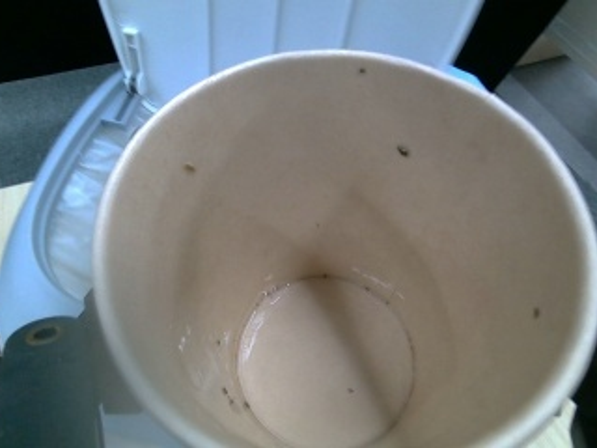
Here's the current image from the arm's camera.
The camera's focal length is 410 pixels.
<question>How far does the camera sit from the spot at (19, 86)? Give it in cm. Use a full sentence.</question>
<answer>The distance between the lens and the spot at (19, 86) is 139.9 cm.</answer>
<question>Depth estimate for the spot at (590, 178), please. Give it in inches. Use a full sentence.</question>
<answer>The spot at (590, 178) appears at a camera distance of 57.6 in.</answer>
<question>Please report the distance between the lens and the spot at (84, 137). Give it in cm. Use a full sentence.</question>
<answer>Looking through the camera, the spot at (84, 137) is about 20.1 cm away.</answer>
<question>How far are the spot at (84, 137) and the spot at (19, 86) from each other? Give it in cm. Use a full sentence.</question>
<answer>A string stretched from the spot at (84, 137) to the spot at (19, 86) would measure 156.3 cm.</answer>
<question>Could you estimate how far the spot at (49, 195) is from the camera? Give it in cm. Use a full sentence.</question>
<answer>Relative to the camera, the spot at (49, 195) sits at a depth of 18.1 cm.</answer>
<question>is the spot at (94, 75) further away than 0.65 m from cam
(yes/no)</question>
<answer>yes</answer>
